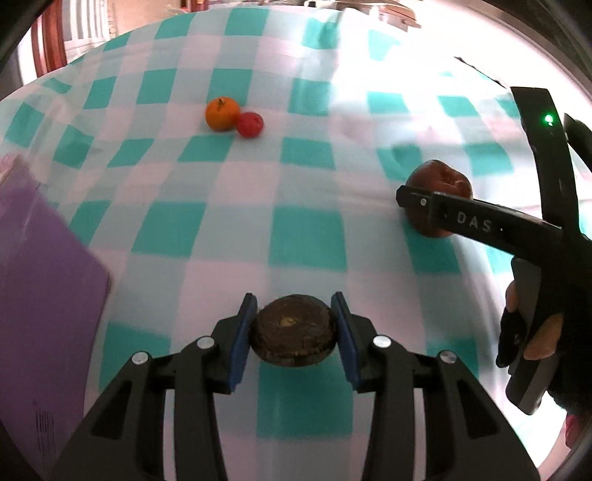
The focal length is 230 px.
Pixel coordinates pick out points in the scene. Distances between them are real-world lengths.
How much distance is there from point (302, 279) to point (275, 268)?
0.020m

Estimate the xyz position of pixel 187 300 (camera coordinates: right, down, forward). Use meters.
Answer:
(-0.070, 0.037, 0.136)

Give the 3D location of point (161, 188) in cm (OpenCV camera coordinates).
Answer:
(-12.7, -5.3, 18.8)

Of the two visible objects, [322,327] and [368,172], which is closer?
[322,327]

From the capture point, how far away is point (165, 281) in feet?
0.460

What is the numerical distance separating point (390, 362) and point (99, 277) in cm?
18.3

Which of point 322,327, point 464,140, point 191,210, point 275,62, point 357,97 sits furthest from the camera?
point 357,97

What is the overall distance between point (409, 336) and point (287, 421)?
0.097 m

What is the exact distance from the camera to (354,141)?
0.836ft

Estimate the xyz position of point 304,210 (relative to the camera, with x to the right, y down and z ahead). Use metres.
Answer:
(0.008, -0.027, 0.185)

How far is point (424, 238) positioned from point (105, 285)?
26.7 centimetres

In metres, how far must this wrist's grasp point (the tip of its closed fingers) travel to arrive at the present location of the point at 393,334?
0.071

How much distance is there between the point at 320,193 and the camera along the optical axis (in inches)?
7.81

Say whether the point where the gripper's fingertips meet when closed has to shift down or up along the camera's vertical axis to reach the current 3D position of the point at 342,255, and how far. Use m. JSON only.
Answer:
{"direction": "up", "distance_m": 0.026}

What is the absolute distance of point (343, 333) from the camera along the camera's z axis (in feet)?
0.286

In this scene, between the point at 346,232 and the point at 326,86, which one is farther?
the point at 326,86

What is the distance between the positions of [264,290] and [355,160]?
172 mm

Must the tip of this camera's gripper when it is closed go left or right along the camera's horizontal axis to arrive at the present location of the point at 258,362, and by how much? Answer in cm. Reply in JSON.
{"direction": "left", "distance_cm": 2.1}

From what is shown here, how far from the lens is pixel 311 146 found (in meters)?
0.239

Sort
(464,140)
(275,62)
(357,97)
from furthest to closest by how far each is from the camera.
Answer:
(357,97), (275,62), (464,140)

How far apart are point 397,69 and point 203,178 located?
32.3 centimetres

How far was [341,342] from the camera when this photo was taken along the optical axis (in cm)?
9.0

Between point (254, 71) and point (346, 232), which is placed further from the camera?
point (254, 71)

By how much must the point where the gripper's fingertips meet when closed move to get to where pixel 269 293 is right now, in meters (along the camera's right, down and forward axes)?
(-0.016, -0.003, 0.014)

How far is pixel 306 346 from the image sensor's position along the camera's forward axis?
0.086 metres

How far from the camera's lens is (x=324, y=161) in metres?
0.225

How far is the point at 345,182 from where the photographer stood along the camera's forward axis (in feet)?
0.687
